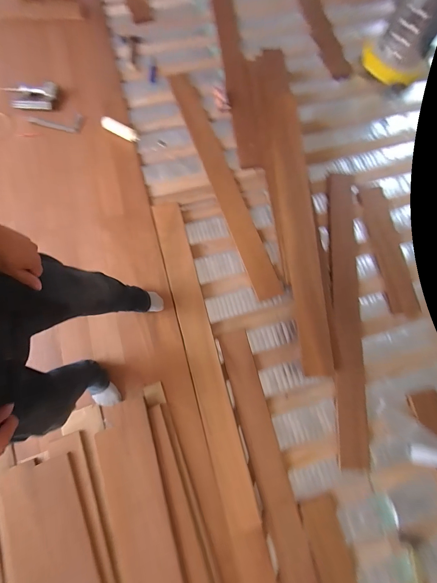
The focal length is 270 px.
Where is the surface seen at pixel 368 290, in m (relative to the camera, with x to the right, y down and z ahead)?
(0.819, -0.003, 1.498)

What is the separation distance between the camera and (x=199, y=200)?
1.565m

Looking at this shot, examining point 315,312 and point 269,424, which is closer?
point 269,424

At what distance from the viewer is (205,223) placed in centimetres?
158.9

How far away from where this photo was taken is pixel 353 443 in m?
1.299

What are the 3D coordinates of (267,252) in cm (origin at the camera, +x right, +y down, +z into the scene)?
(27.4, -22.0, 153.5)

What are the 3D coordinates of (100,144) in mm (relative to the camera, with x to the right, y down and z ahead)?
(-713, -893, 1662)

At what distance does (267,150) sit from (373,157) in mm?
726

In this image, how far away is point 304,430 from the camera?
1.338m

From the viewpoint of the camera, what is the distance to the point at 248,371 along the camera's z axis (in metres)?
1.354

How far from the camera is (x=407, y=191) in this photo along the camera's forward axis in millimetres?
1719

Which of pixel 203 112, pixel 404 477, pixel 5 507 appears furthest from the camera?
pixel 203 112

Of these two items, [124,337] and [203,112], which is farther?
[203,112]

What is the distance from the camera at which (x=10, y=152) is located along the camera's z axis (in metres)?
1.670

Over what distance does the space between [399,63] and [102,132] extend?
207.3 centimetres

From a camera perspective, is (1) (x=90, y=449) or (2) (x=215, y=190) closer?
(1) (x=90, y=449)

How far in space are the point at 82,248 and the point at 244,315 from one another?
1006mm

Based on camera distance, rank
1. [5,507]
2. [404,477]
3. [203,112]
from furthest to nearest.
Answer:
[203,112] > [404,477] > [5,507]

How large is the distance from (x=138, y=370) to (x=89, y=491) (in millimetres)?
528

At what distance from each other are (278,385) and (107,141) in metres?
1.703

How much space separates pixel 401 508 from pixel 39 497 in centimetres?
160.3

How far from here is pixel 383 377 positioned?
4.727 ft

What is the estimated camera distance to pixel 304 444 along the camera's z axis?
4.262ft
